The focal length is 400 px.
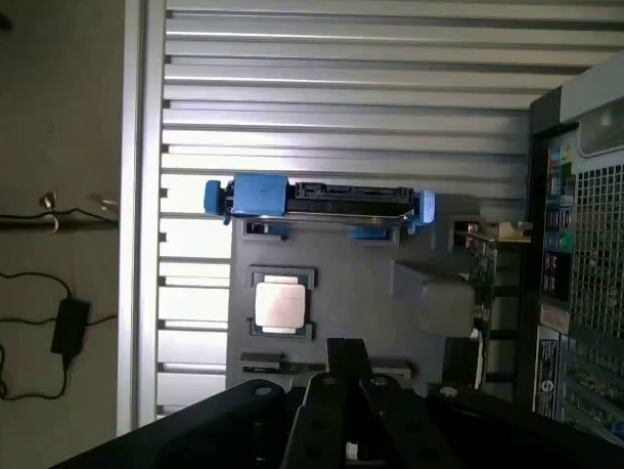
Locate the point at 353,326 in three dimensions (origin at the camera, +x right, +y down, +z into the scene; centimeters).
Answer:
(3.7, 8.1, 35.4)

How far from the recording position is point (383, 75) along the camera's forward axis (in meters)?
0.362

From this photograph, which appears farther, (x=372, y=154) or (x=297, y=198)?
(x=372, y=154)

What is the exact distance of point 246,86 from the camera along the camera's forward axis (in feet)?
1.191

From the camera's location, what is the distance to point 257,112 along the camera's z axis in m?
0.363

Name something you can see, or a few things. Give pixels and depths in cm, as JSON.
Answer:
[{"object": "hard drive", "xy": [324, 199], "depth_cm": 20.6}]

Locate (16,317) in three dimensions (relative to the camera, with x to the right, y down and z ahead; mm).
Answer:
(-938, 266, 1267)

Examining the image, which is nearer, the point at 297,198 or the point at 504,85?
the point at 297,198

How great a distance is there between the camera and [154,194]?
0.367 m

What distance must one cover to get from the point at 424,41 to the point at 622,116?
171 millimetres

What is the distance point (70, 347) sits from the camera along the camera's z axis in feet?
4.111

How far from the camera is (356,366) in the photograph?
0.127 metres

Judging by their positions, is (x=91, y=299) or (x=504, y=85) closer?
(x=504, y=85)

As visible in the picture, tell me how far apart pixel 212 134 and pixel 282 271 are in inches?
5.52

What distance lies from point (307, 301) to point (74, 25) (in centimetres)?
138.7

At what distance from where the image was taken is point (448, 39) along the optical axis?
358mm

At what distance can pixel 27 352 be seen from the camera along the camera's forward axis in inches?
50.01

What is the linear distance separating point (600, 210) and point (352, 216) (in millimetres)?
186
